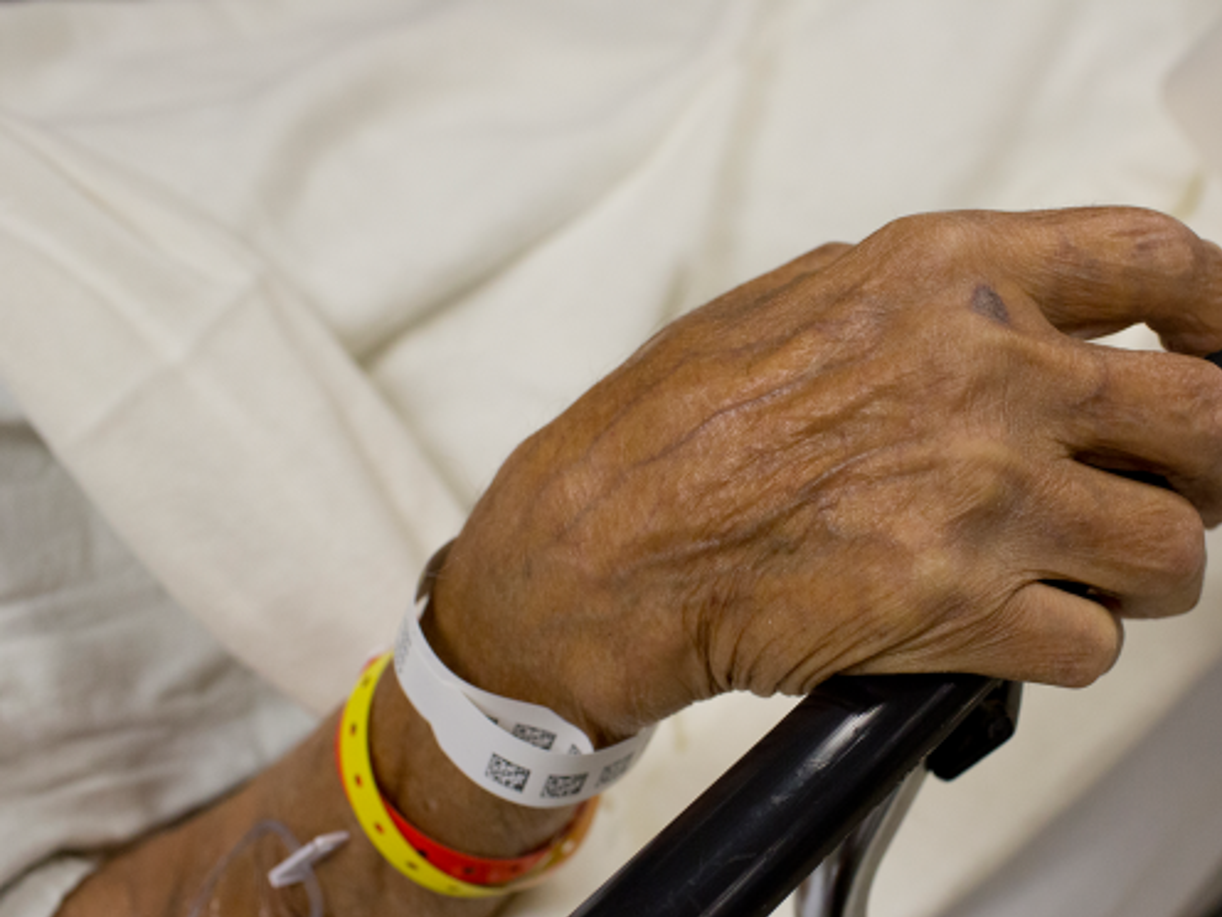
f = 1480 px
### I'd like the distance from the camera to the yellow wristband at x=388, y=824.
33.4cm

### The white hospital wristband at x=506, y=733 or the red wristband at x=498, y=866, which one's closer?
the white hospital wristband

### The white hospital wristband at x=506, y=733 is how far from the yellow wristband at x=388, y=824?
5.9cm

